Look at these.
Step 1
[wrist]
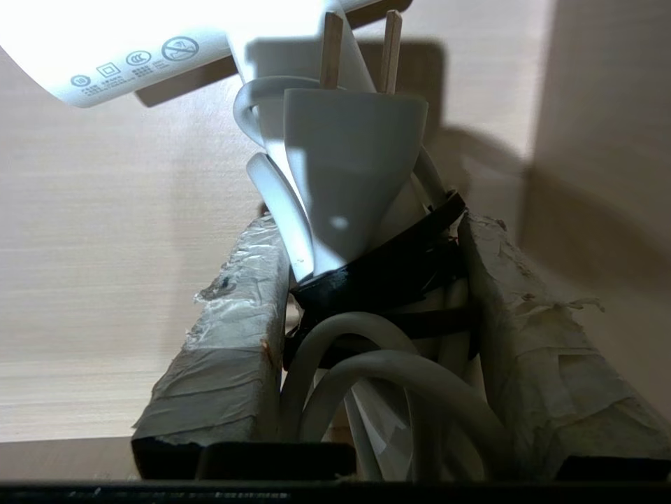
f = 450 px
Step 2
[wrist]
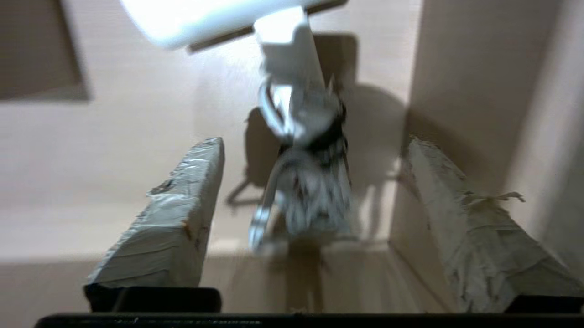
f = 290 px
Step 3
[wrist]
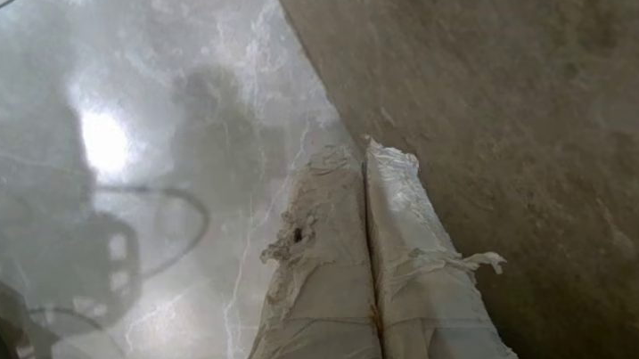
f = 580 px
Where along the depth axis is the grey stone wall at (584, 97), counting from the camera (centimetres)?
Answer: I'd say 33.8 cm.
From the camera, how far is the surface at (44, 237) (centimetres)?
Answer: I'd estimate 65.8 cm.
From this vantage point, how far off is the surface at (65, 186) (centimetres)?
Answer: 65.2 cm, roughly.
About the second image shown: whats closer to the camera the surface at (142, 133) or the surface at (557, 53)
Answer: The surface at (557, 53) is in front.
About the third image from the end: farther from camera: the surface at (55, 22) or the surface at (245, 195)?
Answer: the surface at (245, 195)
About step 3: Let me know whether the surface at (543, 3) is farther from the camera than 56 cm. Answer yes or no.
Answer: no
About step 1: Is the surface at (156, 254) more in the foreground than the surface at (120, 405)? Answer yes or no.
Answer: yes
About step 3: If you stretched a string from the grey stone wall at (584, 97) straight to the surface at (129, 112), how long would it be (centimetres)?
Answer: Close to 49.1 cm.
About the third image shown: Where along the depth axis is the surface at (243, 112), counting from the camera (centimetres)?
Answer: The depth is 71.7 cm.
